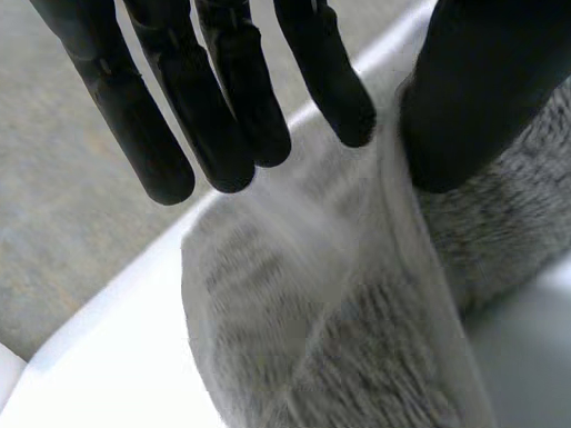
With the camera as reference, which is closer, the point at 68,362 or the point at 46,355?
the point at 68,362

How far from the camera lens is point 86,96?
54.3 cm

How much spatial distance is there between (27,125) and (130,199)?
15.1 centimetres

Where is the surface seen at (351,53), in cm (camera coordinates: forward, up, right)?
(64.1, 23.9, 9.9)

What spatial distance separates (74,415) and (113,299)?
0.643 feet

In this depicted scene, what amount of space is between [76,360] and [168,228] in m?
0.23

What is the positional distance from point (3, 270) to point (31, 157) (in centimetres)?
14.7

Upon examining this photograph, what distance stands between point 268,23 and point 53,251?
0.42 meters

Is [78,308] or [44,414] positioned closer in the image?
[44,414]

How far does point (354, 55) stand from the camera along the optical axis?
643 millimetres

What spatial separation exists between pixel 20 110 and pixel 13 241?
16.3cm

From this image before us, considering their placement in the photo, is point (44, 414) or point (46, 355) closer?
point (44, 414)

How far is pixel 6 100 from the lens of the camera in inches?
20.35

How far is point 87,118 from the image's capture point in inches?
21.54

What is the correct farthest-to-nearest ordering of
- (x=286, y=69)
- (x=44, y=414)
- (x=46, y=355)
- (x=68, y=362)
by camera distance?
(x=286, y=69)
(x=46, y=355)
(x=68, y=362)
(x=44, y=414)

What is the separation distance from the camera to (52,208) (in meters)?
0.55

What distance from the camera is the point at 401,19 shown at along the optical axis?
64.8 cm

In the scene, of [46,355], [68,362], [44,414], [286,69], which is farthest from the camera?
[286,69]

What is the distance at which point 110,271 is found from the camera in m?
0.58

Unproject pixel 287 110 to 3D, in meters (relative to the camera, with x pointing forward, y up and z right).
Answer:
(0.626, 0.150, 0.003)

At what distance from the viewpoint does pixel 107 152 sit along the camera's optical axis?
0.56 metres

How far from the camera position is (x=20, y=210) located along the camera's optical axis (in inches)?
21.31

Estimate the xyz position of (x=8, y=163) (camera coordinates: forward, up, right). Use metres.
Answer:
(0.529, 0.061, -0.338)
